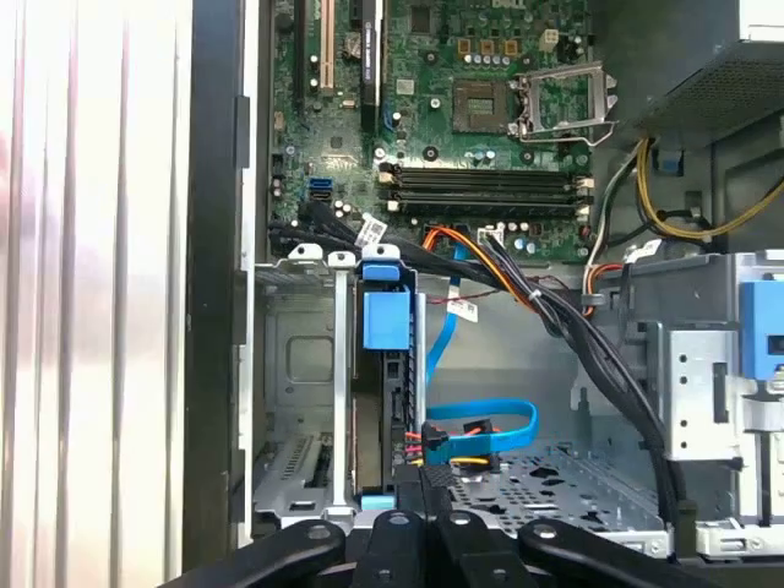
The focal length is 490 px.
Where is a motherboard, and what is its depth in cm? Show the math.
Location: (401, 98)
Edge pixels: (273, 122), (591, 132)
Size in pixels = sqrt((591 - 273)^2 + (132 - 122)^2) = 318 px
Physical size: about 23.7 cm
Distance from the camera = focal length * physical size / size in pixels = 490 * 23.7 / 318 = 36.5 cm
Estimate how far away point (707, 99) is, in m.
0.302
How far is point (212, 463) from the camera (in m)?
0.199
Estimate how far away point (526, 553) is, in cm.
11.5
